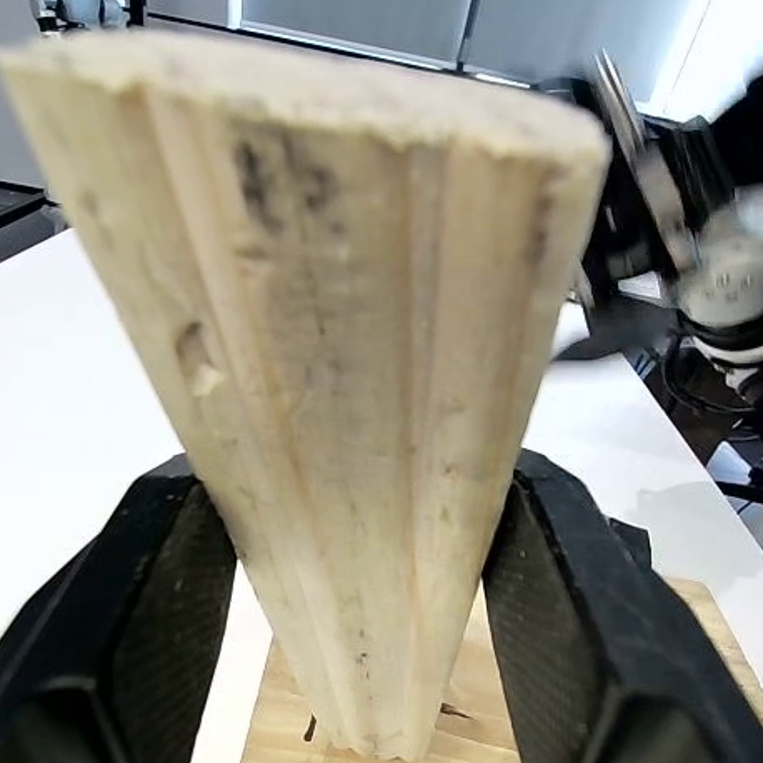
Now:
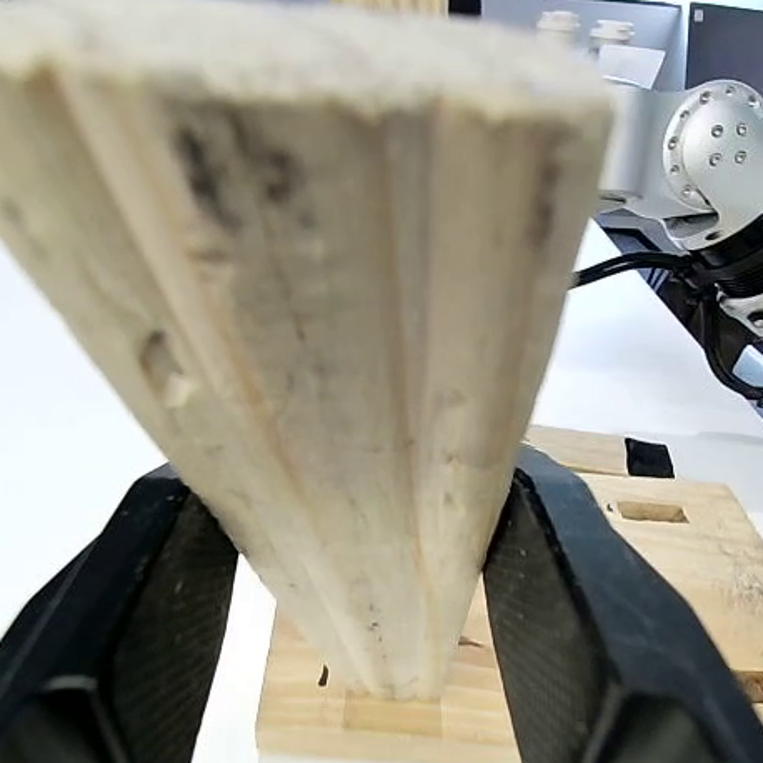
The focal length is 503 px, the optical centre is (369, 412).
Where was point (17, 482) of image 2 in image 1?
[29, 475]
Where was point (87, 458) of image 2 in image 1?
[99, 462]
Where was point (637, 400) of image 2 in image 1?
[620, 477]
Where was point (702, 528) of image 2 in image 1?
hidden
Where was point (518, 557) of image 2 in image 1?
on the gripper
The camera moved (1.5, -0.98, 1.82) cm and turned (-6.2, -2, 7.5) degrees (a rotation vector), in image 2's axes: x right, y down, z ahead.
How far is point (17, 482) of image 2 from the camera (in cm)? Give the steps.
Same point in image 1: (29, 475)
Lens distortion: small
Without the rotation = (29, 475) rotated by (6.2, 2, -7.5) degrees = (65, 461)
Parallax in x = 65 - 17 = 48 px
Pixels from centre = 65 - 369 = -304 px
Depth = (focal length * move right - pixels from centre * move ahead) / parallax = (503 * 1.5 - (-304) * 1.82) / 48 = (754.5 - (-553.28)) / 48 = 1307.78 / 48 = 27.2 cm
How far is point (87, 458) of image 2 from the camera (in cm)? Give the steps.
Same point in image 1: (99, 462)
Lens distortion: small
Without the rotation = (99, 462) rotated by (6.2, 2, -7.5) degrees = (128, 440)
Parallax in x = 128 - 87 = 41 px
Pixels from centre = 128 - 369 = -241 px
Depth = (focal length * move right - pixels from centre * move ahead) / parallax = (503 * 1.5 - (-241) * 1.82) / 41 = (754.5 - (-438.62)) / 41 = 1193.12 / 41 = 29.1 cm
